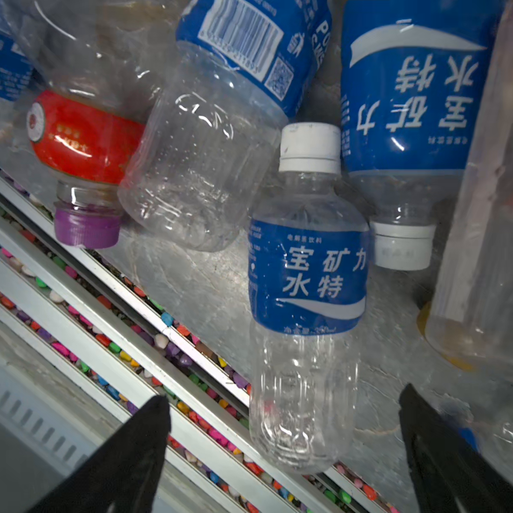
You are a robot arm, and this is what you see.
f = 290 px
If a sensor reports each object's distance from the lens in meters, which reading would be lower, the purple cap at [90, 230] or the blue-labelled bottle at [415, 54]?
The blue-labelled bottle
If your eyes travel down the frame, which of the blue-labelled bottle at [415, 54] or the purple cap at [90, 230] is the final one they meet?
The purple cap
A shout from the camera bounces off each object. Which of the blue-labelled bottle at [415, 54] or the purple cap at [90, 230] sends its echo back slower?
The purple cap
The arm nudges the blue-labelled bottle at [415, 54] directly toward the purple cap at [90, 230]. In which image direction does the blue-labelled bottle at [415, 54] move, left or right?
Left
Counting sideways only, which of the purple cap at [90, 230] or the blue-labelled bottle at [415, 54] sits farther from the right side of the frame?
The purple cap
